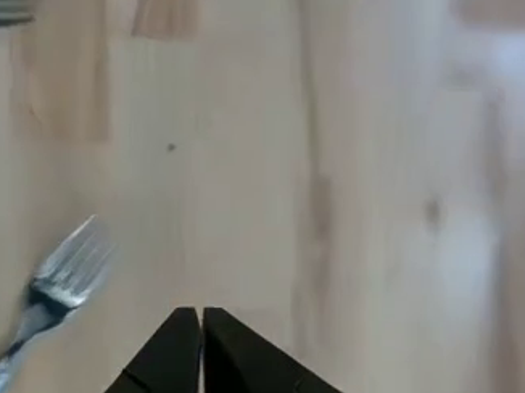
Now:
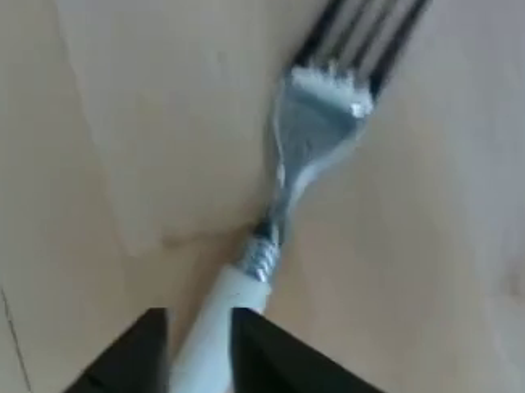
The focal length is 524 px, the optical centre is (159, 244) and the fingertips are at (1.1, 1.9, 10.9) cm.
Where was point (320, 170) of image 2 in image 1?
[42, 336]
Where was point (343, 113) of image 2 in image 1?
[62, 304]
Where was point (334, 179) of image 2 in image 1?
[49, 341]
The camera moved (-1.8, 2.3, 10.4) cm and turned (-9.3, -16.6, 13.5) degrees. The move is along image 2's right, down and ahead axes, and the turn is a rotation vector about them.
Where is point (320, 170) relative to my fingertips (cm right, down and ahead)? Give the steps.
Same point in image 1: (42, 336)
Lens distortion: small
Corrected for the turn = (42, 336) rotated by (9.3, 16.6, -13.5) degrees = (209, 256)
Disparity in x = 209 - 320 = -111 px
Pixels from centre = 209 - 159 = 50 px
Depth = (focal length * move right - pixels from centre * move ahead) / disparity = (524 * (-1.8) - 50 * 10.4) / (-111) = (-943.2 - 520) / (-111) = -1463.2 / (-111) = 13.2 cm
Right of the camera = (x - centre x) * depth / focal length = (320 - 159) * 13.2 / 524 = 4.1 cm
Down from the camera = (y - centre y) * depth / focal length = (170 - 244) * 13.2 / 524 = -1.9 cm
Offset = (right, down, depth) - fingertips = (4.1, -1.9, 13.2) - (1.1, 1.9, 10.9) = (3.0, -3.8, 2.3) cm
Is that point where the fingertips would close? no
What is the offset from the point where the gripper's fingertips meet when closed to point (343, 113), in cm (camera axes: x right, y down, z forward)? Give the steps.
Same point in image 1: (62, 304)
Lens distortion: small
Corrected for the turn = (62, 304) rotated by (9.3, 16.6, -13.5) degrees = (221, 222)
Disparity in x = 221 - 343 = -122 px
Pixels from centre = 221 - 159 = 62 px
Depth = (focal length * move right - pixels from centre * move ahead) / disparity = (524 * (-1.8) - 62 * 10.4) / (-122) = (-943.2 - 644.8) / (-122) = -1588 / (-122) = 13.0 cm
Right of the camera = (x - centre x) * depth / focal length = (343 - 159) * 13.0 / 524 = 4.6 cm
Down from the camera = (y - centre y) * depth / focal length = (113 - 244) * 13.0 / 524 = -3.2 cm
Offset = (right, down, depth) - fingertips = (4.6, -3.2, 13.0) - (1.1, 1.9, 10.9) = (3.5, -5.1, 2.1) cm
Is that point where the fingertips would close? no
